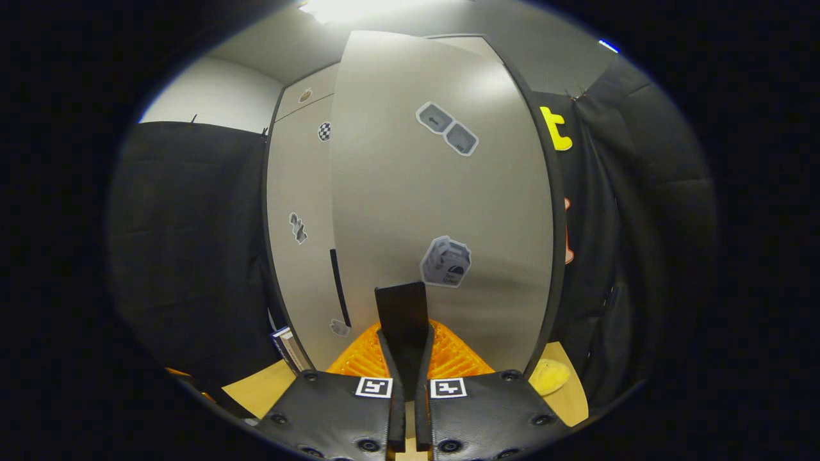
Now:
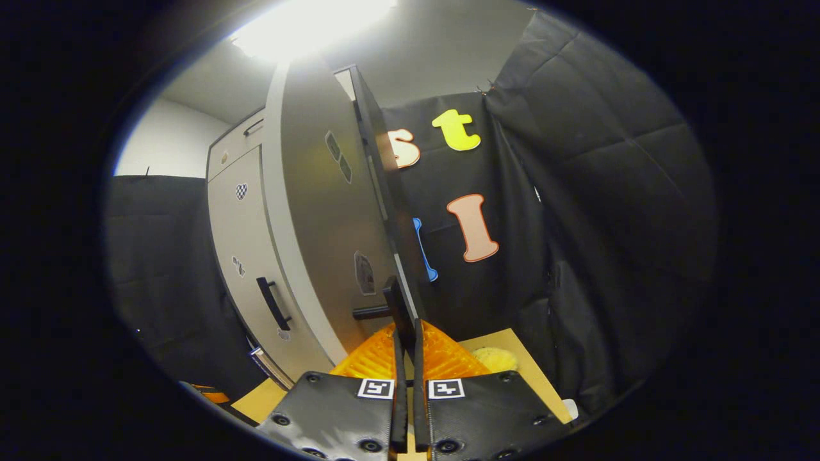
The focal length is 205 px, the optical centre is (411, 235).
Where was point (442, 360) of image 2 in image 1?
on the gripper
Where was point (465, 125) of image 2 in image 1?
[558, 125]
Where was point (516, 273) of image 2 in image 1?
[580, 286]
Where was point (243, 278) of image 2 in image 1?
[301, 245]
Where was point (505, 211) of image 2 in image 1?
[584, 221]
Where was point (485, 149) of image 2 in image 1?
[575, 154]
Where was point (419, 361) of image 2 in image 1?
on the gripper
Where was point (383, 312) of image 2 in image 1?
on the gripper
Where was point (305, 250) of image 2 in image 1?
moved
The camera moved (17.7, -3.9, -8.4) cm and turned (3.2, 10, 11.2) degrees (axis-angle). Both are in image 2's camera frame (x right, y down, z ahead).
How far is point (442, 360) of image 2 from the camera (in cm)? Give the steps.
Match in image 1: it moves with the camera, so can't triangulate
Estimated depth ≈ 8.3 cm
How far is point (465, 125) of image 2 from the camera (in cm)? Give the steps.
Match in image 1: (558, 125)
Lens distortion: too large to triangulate
Estimated depth ≈ 86.0 cm
